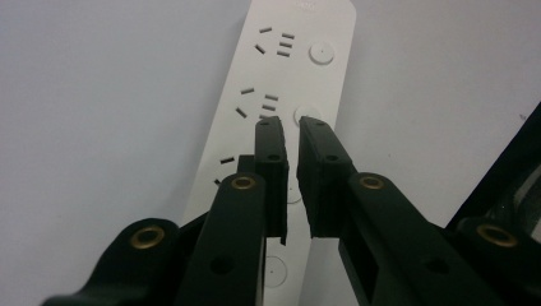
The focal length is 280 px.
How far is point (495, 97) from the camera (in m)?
0.199
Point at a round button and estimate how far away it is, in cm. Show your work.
Pixel: (322, 52)
Edge pixels: (309, 53), (333, 53)
Size in the image = 333 - 309 = 24 px
Actual size ~ 1.5 cm
Distance = focal length * actual size / size in the image = 280 * 1.5 / 24 = 17.5 cm
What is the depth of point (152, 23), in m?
0.207
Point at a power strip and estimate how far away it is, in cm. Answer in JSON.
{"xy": [285, 82], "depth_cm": 16.6}
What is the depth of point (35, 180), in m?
0.178
